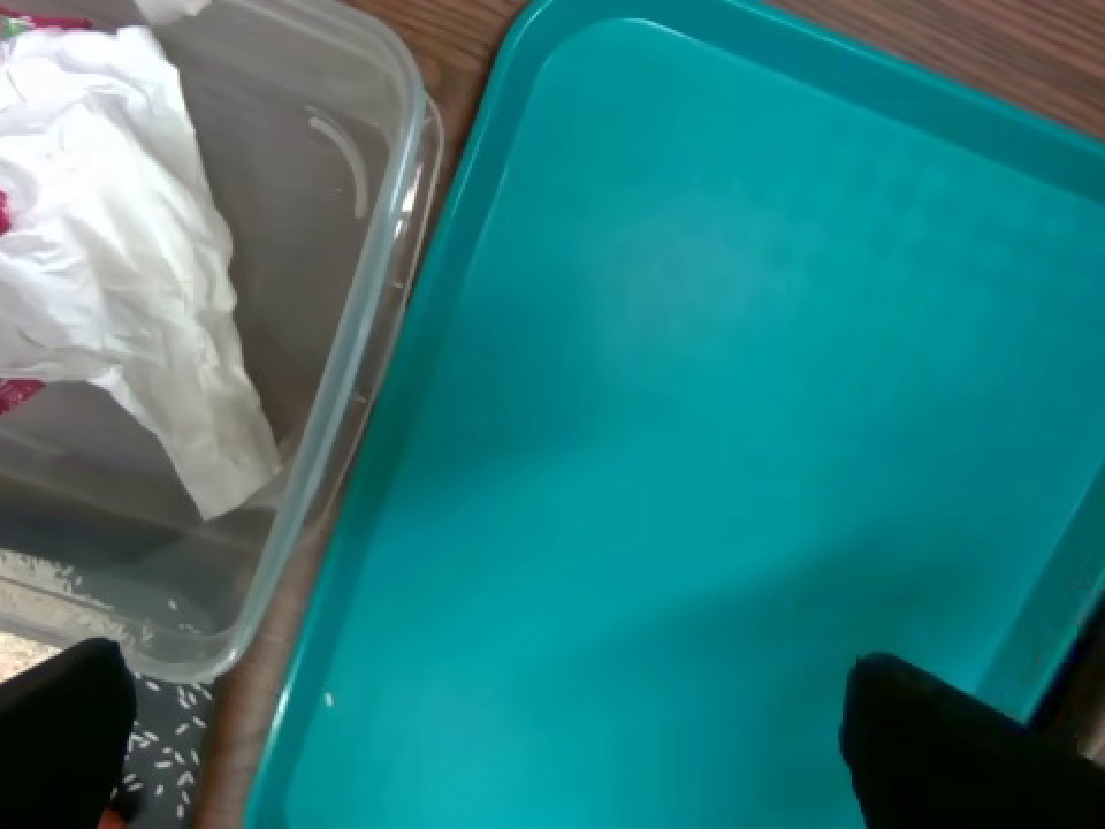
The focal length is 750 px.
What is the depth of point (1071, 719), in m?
0.31
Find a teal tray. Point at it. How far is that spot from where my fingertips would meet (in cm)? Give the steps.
Where the fingertips would meet: at (482, 680), depth ≈ 9.5 cm
Teal tray: at (797, 399), depth ≈ 30.0 cm
Ahead = object depth - fingertip depth = 30.0 - 9.5 = 20.5 cm
Right of the fingertips ≈ 12.5 cm
Down from the fingertips ≈ -4.0 cm
Total distance = √(ahead² + right² + down²) = √(20.5² + 12.5² + (-4.0)²) = 24.3 cm
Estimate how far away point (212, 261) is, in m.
0.26
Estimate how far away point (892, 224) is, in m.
0.29
